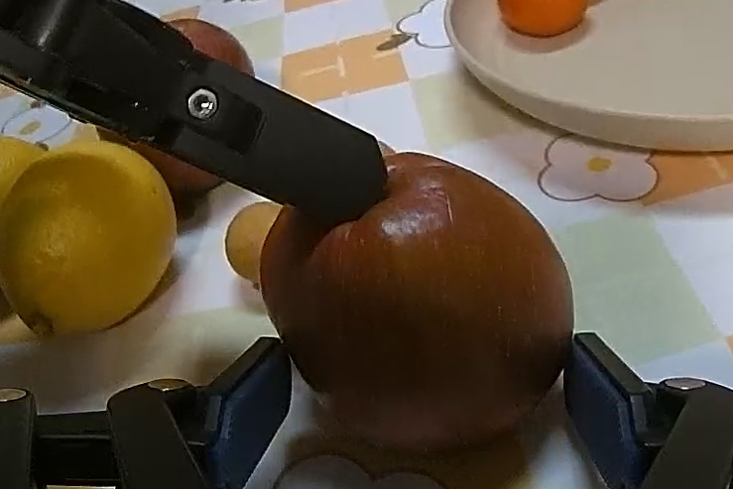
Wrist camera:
Operator: Say right or left: which way should the lemon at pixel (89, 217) move to be centred horizontally in this photo? Format: JSON
Robot: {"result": "right"}
Operator: Is the apple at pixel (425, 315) narrower than 100 millimeters or not? Format: JSON
Robot: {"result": true}
Operator: Direction check: does moving the lemon to the apple mean going left or right in the image? Format: JSON
Robot: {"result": "right"}
Operator: Against the lemon as a reference, what is the depth of the apple relative to the camera? Answer farther or closer. Format: JSON
Robot: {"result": "closer"}
Operator: Using the lemon as the anchor, which vertical direction in the image is the apple? Answer up or down. Format: JSON
Robot: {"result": "down"}
